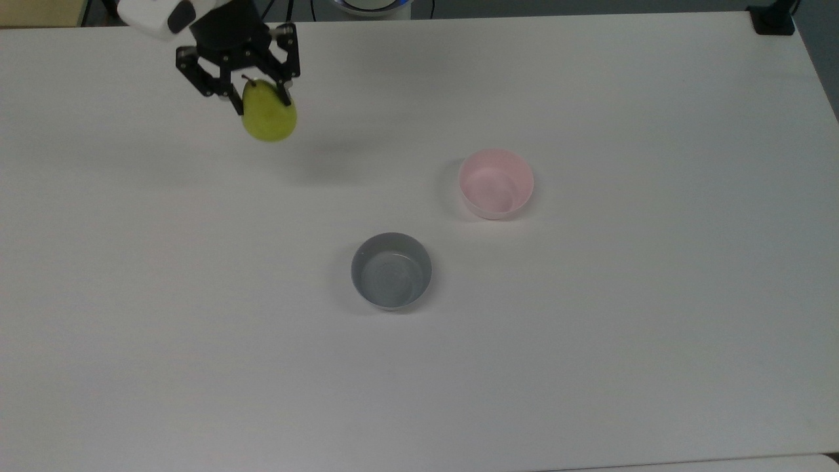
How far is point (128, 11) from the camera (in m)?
0.541
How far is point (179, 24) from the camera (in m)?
0.548
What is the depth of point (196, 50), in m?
0.649
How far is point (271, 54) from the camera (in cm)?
69.2
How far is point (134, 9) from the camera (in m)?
0.539
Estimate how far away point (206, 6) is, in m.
0.559
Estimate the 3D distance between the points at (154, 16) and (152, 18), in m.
0.003
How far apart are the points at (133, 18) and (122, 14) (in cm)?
1.9
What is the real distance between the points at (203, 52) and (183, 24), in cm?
9.8
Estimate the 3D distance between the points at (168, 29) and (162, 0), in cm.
2.4
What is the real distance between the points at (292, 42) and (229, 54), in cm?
7.1
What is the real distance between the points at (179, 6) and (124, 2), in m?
0.055
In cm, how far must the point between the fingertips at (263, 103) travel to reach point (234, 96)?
4.0
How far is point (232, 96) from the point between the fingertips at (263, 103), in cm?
4.5
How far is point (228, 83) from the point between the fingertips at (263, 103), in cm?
6.1
